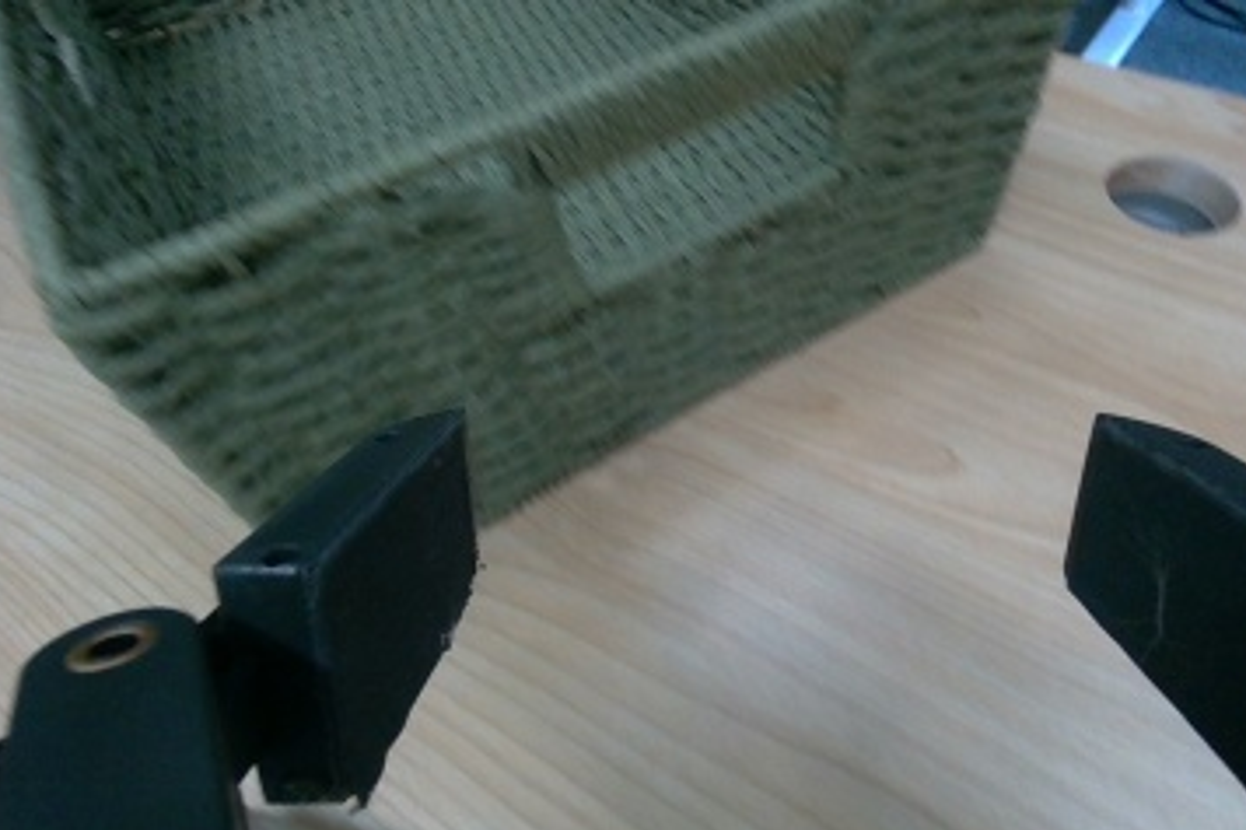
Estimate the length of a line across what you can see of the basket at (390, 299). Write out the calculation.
Real span ≈ 25.5 cm
Edge pixels: (33, 262), (953, 262)
Apparent span = 953 - 33 = 920 px
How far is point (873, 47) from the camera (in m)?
0.185
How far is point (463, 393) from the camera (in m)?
0.186
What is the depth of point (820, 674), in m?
0.198
